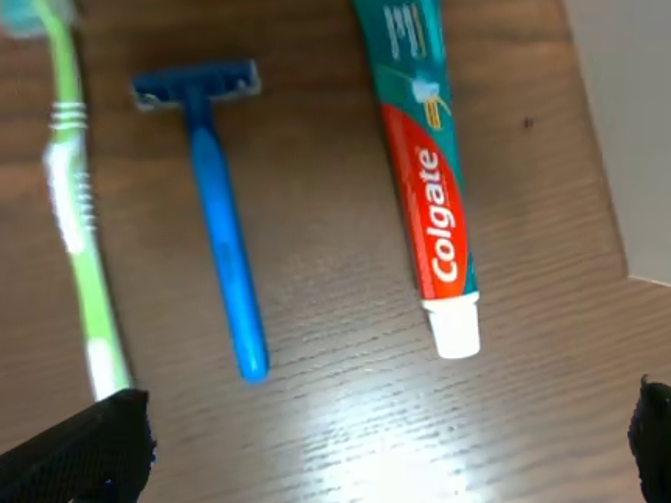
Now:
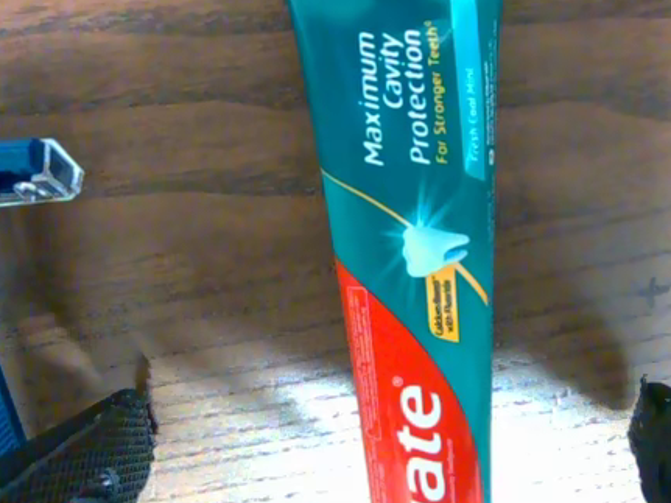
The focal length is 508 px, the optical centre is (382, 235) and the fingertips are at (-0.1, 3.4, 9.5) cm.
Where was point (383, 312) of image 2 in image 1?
[407, 118]
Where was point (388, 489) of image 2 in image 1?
[417, 201]
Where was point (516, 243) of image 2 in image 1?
[460, 105]
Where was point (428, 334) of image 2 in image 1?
[428, 126]
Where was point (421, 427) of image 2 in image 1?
[429, 168]
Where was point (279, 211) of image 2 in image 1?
[348, 95]
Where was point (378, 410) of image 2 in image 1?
[410, 165]
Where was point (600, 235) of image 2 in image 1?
[497, 99]
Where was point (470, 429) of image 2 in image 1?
[452, 169]
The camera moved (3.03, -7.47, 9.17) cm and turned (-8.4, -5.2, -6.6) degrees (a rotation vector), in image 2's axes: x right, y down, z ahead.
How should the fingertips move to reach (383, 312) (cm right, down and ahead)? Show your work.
In image 1: (407, 118)
Lens distortion: small
Without the rotation = (407, 118) rotated by (8.4, 5.2, 6.6) degrees = (474, 41)
Parallax in y = 41 - 312 = -271 px
Pixels from centre = 41 - 235 = -194 px
Depth = (focal length * move down - pixels from centre * move ahead) / parallax = (508 * (-7.47) - (-194) * 9.17) / (-271) = (-3794.76 - (-1778.98)) / (-271) = -2015.78 / (-271) = 7.4 cm
Right of the camera = (x - centre x) * depth / focal length = (383 - 382) * 7.4 / 508 = 0.0 cm
Down from the camera = (y - centre y) * depth / focal length = (312 - 235) * 7.4 / 508 = 1.1 cm
Offset = (right, down, depth) - fingertips = (0.0, 1.1, 7.4) - (-0.1, 3.4, 9.5) = (0.1, -2.3, -2.1) cm
Between the fingers? no
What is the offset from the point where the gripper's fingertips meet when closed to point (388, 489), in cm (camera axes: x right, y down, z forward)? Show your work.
In image 1: (417, 201)
Lens distortion: small
Without the rotation = (417, 201) rotated by (8.4, 5.2, 6.6) degrees = (473, 131)
Parallax in y = 131 - 489 = -358 px
Pixels from centre = 131 - 235 = -104 px
Depth = (focal length * move down - pixels from centre * move ahead) / parallax = (508 * (-7.47) - (-104) * 9.17) / (-358) = (-3794.76 - (-953.68)) / (-358) = -2841.08 / (-358) = 7.9 cm
Right of the camera = (x - centre x) * depth / focal length = (388 - 382) * 7.9 / 508 = 0.1 cm
Down from the camera = (y - centre y) * depth / focal length = (489 - 235) * 7.9 / 508 = 4.0 cm
Offset = (right, down, depth) - fingertips = (0.1, 4.0, 7.9) - (-0.1, 3.4, 9.5) = (0.2, 0.6, -1.6) cm
Between the fingers? yes
